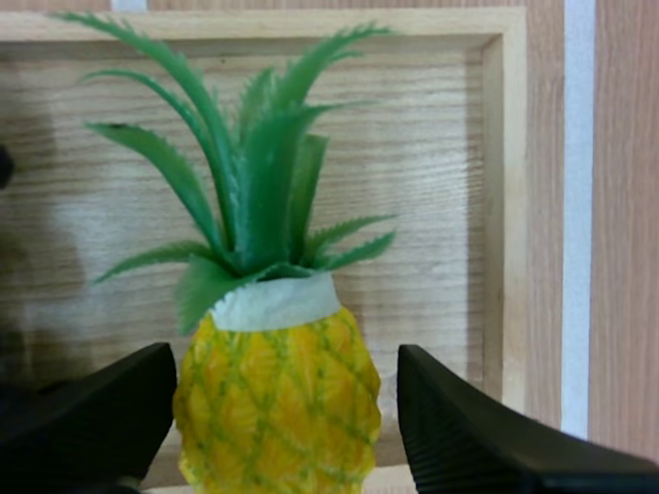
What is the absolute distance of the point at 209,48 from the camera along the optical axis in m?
0.125

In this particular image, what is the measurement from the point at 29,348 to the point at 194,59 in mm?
117

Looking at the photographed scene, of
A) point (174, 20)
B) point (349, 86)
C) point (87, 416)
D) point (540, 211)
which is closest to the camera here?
point (87, 416)

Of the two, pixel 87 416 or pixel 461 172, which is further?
pixel 461 172

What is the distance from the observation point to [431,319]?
15.1cm

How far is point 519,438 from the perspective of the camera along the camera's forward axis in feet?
0.206

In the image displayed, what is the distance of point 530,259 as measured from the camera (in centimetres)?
16.0

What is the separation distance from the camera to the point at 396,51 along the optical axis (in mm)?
135

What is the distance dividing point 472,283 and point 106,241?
0.437 feet

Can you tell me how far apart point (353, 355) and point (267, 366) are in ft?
0.066

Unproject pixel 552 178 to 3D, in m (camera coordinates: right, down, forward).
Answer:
(0.087, -0.029, 0.156)

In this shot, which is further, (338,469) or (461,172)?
(461,172)

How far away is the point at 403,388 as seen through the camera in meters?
0.111

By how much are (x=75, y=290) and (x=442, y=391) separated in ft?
0.422

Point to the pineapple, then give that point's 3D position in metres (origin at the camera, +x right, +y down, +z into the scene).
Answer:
(273, 411), at (-0.012, 0.034, 0.083)

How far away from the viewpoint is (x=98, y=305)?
5.58 inches

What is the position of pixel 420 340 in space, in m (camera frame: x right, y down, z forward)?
(0.034, 0.034, 0.152)

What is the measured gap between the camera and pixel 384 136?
0.461 ft
